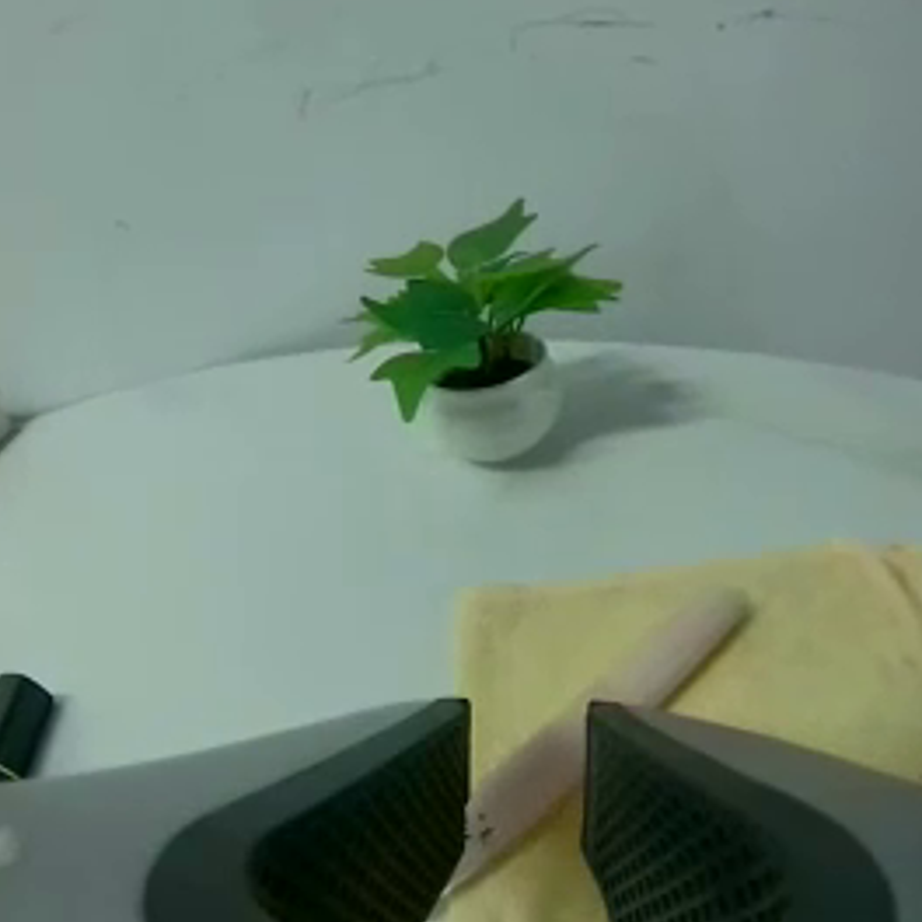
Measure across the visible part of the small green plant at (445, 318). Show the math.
True size ~ 9.2 cm
Edge pixels: (358, 355), (580, 261)
Size in pixels = sqrt((580 - 358)**2 + (355 - 261)**2) = 241 px
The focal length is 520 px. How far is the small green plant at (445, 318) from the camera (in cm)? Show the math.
Distance from the camera = focal length * true size / size in pixels = 520 * 9.2 / 241 = 19.9 cm
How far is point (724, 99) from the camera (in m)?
0.296
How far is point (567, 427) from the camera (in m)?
0.251
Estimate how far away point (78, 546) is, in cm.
23.0
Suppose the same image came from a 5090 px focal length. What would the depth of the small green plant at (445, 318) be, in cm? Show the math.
Distance from the camera = focal length * true size / size in pixels = 5090 * 9.2 / 241 = 194.3 cm
